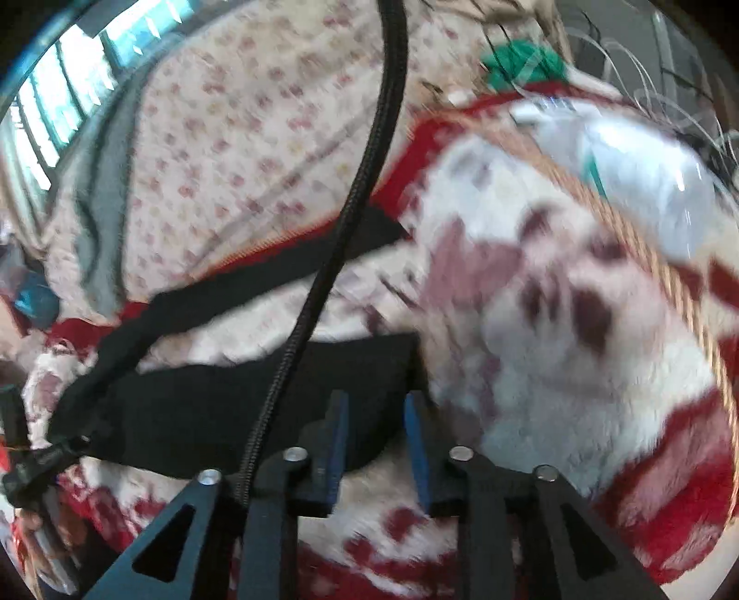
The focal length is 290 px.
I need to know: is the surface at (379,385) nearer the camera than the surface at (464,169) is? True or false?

true

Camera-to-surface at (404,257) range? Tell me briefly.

Maybe 0.299 m.

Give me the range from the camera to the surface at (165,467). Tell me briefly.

About 0.173 m from the camera.

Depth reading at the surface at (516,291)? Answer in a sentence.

The surface at (516,291) sits about 0.129 m away.

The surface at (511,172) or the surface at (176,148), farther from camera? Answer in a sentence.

The surface at (176,148) is deeper.

